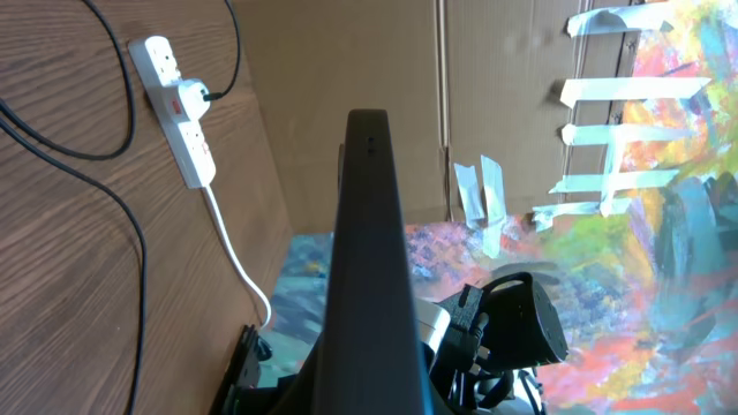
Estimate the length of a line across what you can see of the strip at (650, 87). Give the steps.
Actual size ≈ 33.7 cm
Edges: (561, 94), (707, 83)
Size in pixels = sqrt((707 - 561)^2 + (94 - 83)^2) = 146 px
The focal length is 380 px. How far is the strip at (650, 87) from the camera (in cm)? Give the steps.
Depth = focal length * actual size / size in pixels = 380 * 33.7 / 146 = 87.7 cm
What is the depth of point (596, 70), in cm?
85.8
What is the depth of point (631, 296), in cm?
118.8
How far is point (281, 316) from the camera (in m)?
1.25
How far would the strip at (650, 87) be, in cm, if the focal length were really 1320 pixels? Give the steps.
Depth = focal length * actual size / size in pixels = 1320 * 33.7 / 146 = 304.7 cm
